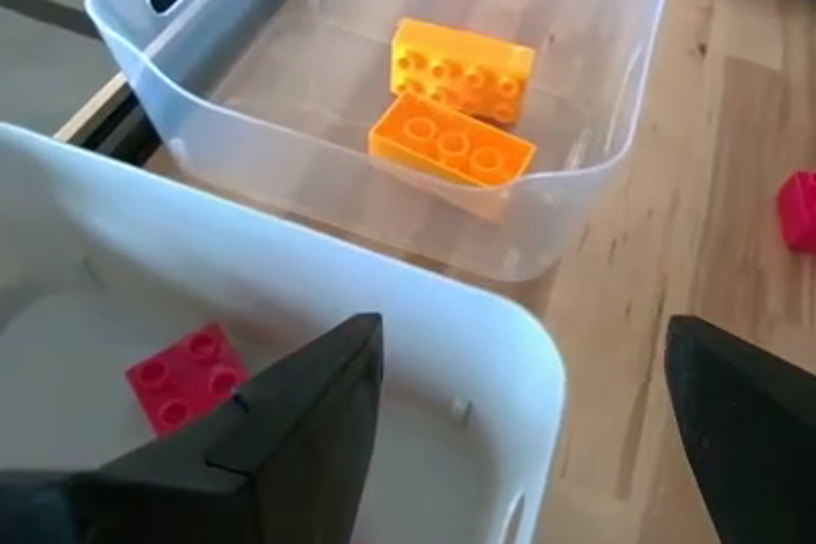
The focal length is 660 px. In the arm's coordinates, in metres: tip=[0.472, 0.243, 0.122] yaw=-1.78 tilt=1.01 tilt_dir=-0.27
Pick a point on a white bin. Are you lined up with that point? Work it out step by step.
White bin: at (430, 302)
Going straight down, the gripper lands at: (474, 533)
Offset right in the image ≈ -0.017 m
Offset up in the image ≈ 0.043 m
Image right, in the arm's axes = (cos(yaw), sin(yaw)) = (cos(-1.78), sin(-1.78)) = (-0.208, -0.978)
Image up, in the arm's axes = (-sin(yaw), cos(yaw)) = (0.978, -0.208)
Move = offset right × image right + offset up × image up = -0.017 × (-0.208, -0.978) + 0.043 × (0.978, -0.208) = (0.046, 0.008) m
Target = tip + move = (0.472, 0.243) + (0.046, 0.008) = (0.518, 0.251) m
Distance to move = √(0.046² + 0.008²) = 0.047 m
Lined up (within 0.02 m)? 0.047 ≥ 0.02, so no
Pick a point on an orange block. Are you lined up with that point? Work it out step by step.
Orange block: at (454, 142)
Going straight down, the gripper lands at: (474, 533)
Offset right in the image ≈ -0.011 m
Offset up in the image ≈ 0.147 m
Image right, in the arm's axes = (cos(yaw), sin(yaw)) = (cos(-1.78), sin(-1.78)) = (-0.208, -0.978)
Image up, in the arm's axes = (-sin(yaw), cos(yaw)) = (0.978, -0.208)
Move = offset right × image right + offset up × image up = -0.011 × (-0.208, -0.978) + 0.147 × (0.978, -0.208) = (0.146, -0.020) m
Target = tip + move = (0.472, 0.243) + (0.146, -0.020) = (0.618, 0.223) m
Distance to move = √(0.146² + (-0.020)²) = 0.147 m
Lined up (within 0.02 m)? 0.147 ≥ 0.02, so no
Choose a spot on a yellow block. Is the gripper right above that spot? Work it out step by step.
Yellow block: at (462, 67)
Going straight down, the gripper lands at: (474, 533)
Offset right in the image ≈ -0.008 m
Offset up in the image ≈ 0.186 m
Image right, in the arm's axes = (cos(yaw), sin(yaw)) = (cos(-1.78), sin(-1.78)) = (-0.208, -0.978)
Image up, in the arm's axes = (-sin(yaw), cos(yaw)) = (0.978, -0.208)
Move = offset right × image right + offset up × image up = -0.008 × (-0.208, -0.978) + 0.186 × (0.978, -0.208) = (0.184, -0.031) m
Target = tip + move = (0.472, 0.243) + (0.184, -0.031) = (0.656, 0.212) m
Distance to move = √(0.184² + (-0.031)²) = 0.187 m
Lined up (within 0.02 m)? 0.187 ≥ 0.02, so no
